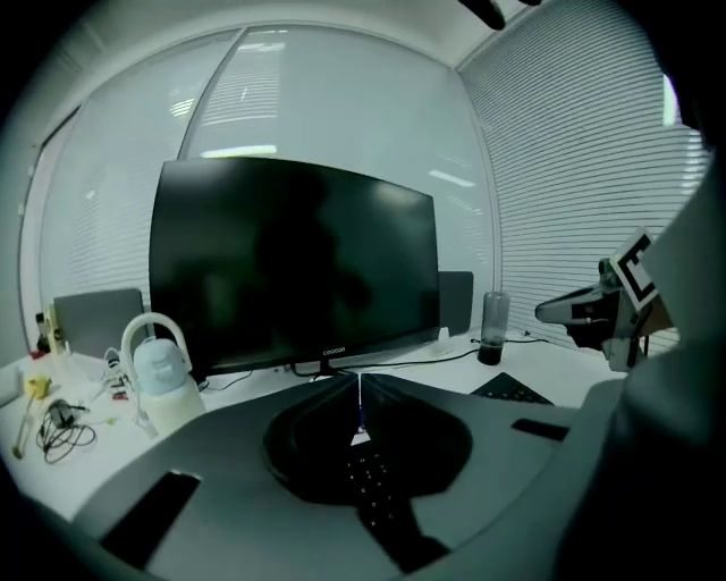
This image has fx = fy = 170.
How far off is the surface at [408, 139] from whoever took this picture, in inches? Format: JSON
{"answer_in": 20}
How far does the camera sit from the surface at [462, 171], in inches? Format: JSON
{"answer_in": 23}
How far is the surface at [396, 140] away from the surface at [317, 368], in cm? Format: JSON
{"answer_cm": 80}
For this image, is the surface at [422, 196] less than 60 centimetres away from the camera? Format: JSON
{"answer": true}
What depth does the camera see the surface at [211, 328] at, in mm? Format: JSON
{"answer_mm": 213}
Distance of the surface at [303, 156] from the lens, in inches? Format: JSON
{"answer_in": 17}
